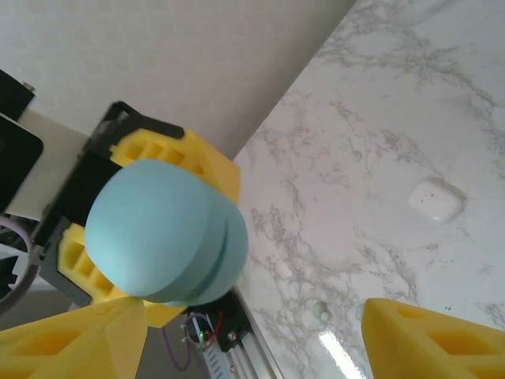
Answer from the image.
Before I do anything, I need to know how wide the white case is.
Around 0.060 metres.

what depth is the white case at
Around 0.382 metres.

